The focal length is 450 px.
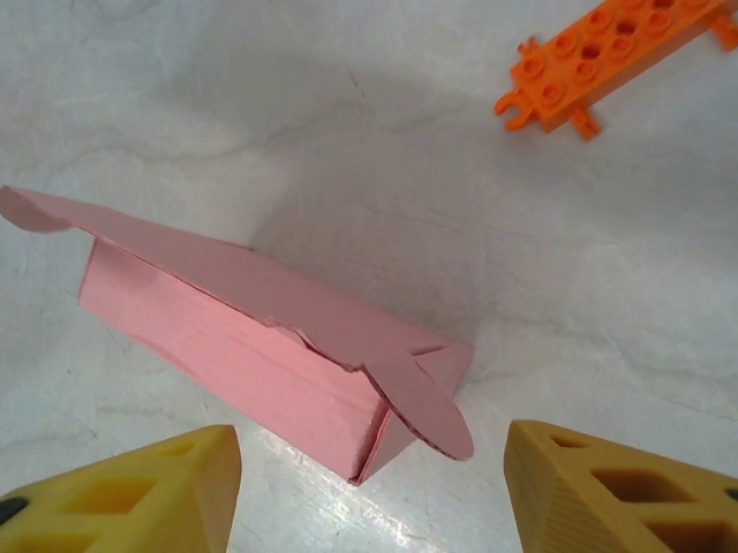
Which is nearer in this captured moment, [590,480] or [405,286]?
[590,480]

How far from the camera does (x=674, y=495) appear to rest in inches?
2.54

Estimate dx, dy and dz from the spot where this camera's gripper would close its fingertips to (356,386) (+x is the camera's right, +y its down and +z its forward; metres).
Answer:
(-0.004, -0.001, 0.048)

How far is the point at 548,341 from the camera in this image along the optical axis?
0.214m

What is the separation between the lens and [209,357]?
0.541 feet

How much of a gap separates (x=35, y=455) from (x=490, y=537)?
1.154ft

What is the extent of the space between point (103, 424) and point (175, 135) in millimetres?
217

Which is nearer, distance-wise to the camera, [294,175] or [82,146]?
[294,175]

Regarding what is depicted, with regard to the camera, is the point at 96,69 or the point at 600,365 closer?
the point at 600,365

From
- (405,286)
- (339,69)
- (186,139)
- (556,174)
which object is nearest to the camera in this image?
(556,174)

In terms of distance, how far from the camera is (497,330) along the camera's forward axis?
0.224 meters

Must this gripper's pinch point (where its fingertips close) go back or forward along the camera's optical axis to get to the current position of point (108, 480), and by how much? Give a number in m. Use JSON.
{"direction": "back", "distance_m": 0.022}

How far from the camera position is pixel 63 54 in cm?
38.1

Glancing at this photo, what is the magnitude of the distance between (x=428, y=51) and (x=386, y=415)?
20.3cm

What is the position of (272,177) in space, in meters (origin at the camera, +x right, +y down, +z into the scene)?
(-0.057, -0.063, 0.285)

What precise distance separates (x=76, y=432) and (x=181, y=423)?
0.347 ft

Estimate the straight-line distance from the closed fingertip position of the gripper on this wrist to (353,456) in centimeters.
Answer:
5.3

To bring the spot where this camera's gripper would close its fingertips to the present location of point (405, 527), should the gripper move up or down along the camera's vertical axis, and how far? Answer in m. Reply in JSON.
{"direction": "down", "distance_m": 0.095}

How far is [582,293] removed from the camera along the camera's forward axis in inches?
8.27

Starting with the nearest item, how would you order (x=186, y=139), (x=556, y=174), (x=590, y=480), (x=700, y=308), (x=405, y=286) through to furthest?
(x=590, y=480), (x=700, y=308), (x=556, y=174), (x=405, y=286), (x=186, y=139)

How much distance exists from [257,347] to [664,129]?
7.86 inches

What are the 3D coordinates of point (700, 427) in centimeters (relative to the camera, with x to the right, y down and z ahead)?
(14.1, 6.3, 18.8)

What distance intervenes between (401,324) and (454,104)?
121mm

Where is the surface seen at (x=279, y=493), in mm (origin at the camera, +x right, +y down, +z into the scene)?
(-50, 127, 266)

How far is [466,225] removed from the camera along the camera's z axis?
23.4 cm

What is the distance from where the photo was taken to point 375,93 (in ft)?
0.856

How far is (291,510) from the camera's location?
0.861ft
